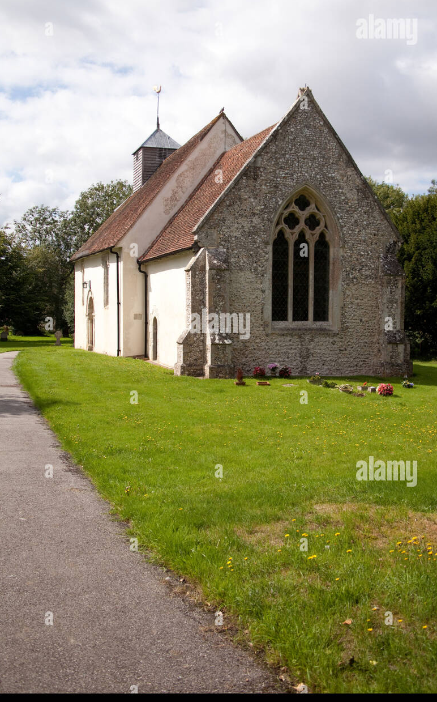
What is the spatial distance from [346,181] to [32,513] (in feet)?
62.1

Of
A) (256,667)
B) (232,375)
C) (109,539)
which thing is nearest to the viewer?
(256,667)

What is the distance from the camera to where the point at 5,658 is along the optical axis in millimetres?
3873

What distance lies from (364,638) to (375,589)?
2.38ft

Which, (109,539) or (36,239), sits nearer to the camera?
(109,539)

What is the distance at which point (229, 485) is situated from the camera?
7649 millimetres

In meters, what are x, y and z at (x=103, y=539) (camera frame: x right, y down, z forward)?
(-1.13, 1.85, 6.00)

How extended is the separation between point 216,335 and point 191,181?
9646mm

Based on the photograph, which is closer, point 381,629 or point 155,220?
point 381,629

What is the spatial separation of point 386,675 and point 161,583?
200 centimetres

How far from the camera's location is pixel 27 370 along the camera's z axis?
70.7 ft

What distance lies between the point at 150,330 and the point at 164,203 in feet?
18.7

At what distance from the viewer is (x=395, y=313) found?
23.1 meters

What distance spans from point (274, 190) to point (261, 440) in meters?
13.0

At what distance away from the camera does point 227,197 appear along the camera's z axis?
68.6ft

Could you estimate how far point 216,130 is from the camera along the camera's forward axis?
1052 inches

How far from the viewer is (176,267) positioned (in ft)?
76.8

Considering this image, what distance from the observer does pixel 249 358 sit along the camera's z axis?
2145 cm

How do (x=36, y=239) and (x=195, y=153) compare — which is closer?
(x=195, y=153)

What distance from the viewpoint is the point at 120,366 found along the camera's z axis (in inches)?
922

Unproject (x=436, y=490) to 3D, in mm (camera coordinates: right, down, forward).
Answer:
(2664, 1707, 7441)

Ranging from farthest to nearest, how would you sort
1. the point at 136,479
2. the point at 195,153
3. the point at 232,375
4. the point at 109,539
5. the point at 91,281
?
the point at 91,281 → the point at 195,153 → the point at 232,375 → the point at 136,479 → the point at 109,539

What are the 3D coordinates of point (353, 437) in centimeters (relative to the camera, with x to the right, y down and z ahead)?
(248, 158, 1121)
